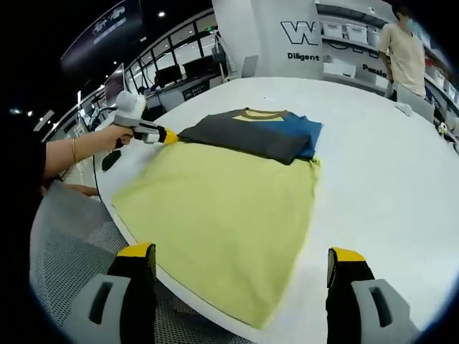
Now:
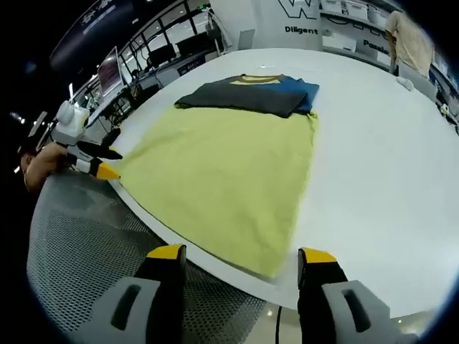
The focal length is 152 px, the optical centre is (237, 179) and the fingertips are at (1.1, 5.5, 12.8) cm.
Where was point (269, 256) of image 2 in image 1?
[260, 307]
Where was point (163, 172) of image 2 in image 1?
[161, 213]
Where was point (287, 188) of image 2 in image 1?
[285, 244]
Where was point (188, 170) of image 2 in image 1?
[185, 216]
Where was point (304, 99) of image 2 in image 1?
[307, 143]
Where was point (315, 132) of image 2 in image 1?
[317, 182]
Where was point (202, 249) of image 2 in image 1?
[197, 295]
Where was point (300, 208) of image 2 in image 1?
[296, 265]
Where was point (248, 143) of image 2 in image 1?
[247, 193]
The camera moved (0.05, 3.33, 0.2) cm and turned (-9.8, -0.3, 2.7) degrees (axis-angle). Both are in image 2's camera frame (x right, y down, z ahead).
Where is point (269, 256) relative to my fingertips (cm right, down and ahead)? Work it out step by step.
Same point in image 1: (260, 307)
Lens distortion: too large to triangulate
Depth by eye ≈ 12.2 cm
Right of the camera ≈ 2.8 cm
Down from the camera ≈ 6.9 cm
Offset = (right, down, depth) − fingertips = (2.8, 6.9, 12.2) − (1.1, 5.5, 12.8) = (1.7, 1.4, -0.6) cm
Would the fingertips close on that exact spot? maybe
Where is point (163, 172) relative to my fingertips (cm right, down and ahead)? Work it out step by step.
Same point in image 1: (161, 213)
Lens distortion: too large to triangulate
Depth by eye ≈ 21.7 cm
Right of the camera ≈ -11.6 cm
Down from the camera ≈ -1.1 cm
Offset = (right, down, depth) − fingertips = (-11.6, -1.1, 21.7) − (1.1, 5.5, 12.8) = (-12.7, -6.6, 8.9) cm
Would the fingertips close on that exact spot? no
